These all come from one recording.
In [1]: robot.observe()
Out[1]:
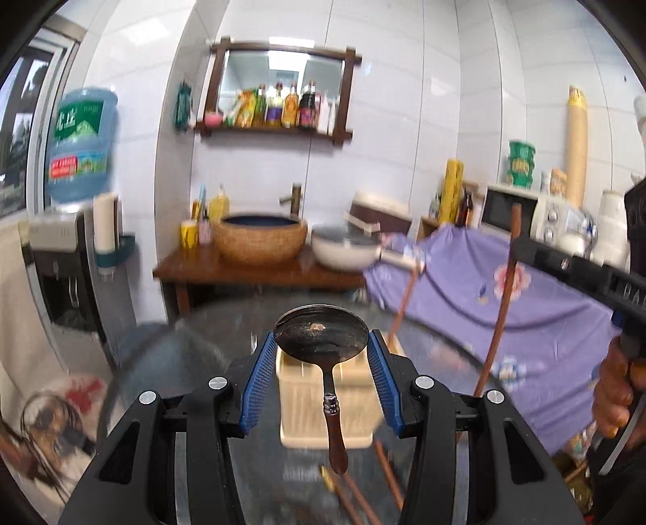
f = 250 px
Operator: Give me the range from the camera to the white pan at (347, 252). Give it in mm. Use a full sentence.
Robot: The camera sees the white pan at (347, 252) at a depth of 871 mm.
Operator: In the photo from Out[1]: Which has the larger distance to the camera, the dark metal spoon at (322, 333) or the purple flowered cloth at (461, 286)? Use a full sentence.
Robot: Of the dark metal spoon at (322, 333) and the purple flowered cloth at (461, 286), the more distant from the viewpoint is the purple flowered cloth.
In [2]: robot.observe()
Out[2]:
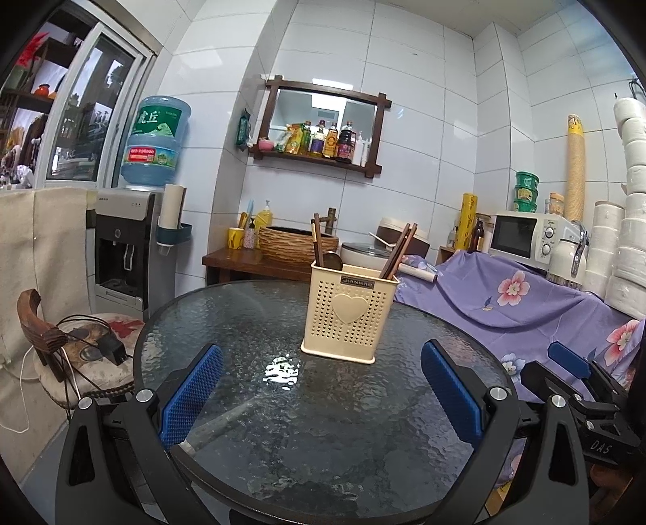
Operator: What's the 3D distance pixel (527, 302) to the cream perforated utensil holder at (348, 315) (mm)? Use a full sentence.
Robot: Taking depth into account, pixel (527, 302) and the cream perforated utensil holder at (348, 315) are 772 mm apart.
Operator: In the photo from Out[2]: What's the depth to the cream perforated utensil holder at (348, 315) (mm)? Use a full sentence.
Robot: The camera is separated from the cream perforated utensil holder at (348, 315) by 395 mm.
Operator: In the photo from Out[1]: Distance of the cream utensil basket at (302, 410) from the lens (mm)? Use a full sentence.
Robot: The cream utensil basket at (302, 410) sits 252 mm from the camera.
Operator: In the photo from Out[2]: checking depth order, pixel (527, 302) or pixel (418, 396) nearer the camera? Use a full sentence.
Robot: Pixel (527, 302) and pixel (418, 396) differ in depth, and the closer of them is pixel (418, 396).
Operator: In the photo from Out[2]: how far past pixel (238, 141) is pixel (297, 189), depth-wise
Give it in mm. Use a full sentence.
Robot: Taking pixel (238, 141) as the reference, pixel (297, 189) is farther away by 347 mm.
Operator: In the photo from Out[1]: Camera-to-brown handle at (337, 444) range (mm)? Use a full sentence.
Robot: The brown handle at (337, 444) lies at roughly 101 mm from the camera.
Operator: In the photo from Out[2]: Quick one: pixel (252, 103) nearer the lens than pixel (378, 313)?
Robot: no
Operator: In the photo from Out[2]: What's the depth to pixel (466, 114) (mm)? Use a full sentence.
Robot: Relative to the camera, pixel (466, 114) sits at a depth of 1284 mm.
